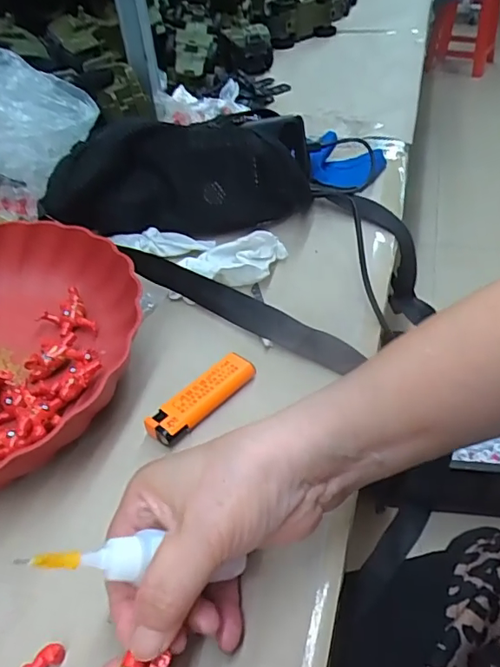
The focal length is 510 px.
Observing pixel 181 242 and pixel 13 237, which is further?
pixel 181 242

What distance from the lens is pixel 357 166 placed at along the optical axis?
22.83 inches

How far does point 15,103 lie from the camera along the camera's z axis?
421 mm

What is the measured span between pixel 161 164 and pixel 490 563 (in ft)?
1.370

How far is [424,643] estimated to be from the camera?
331 millimetres

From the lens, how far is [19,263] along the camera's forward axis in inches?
16.99

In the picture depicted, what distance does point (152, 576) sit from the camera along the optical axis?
0.666 ft

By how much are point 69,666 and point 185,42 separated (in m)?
0.901

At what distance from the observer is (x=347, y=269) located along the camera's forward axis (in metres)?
0.467

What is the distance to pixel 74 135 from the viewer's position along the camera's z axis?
1.546ft

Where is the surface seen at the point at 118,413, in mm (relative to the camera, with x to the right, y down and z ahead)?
(-89, 54, 347)

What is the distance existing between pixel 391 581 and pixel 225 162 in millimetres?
365

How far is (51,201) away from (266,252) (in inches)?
7.61

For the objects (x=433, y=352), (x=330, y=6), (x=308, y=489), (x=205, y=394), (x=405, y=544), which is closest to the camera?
(x=308, y=489)

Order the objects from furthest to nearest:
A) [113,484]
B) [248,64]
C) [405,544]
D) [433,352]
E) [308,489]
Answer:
[248,64] > [405,544] > [113,484] > [433,352] > [308,489]

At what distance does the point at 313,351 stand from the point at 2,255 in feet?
0.898

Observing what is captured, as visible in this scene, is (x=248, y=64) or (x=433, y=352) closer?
(x=433, y=352)

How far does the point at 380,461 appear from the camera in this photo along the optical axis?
25.3 cm

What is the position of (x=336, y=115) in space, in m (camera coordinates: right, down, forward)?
(0.127, -0.320, 0.757)

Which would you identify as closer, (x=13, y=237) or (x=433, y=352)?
(x=433, y=352)

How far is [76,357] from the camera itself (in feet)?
1.199

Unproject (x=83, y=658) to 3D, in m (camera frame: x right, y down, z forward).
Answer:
(-0.077, 0.150, 0.238)

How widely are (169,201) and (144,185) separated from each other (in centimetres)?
2.7
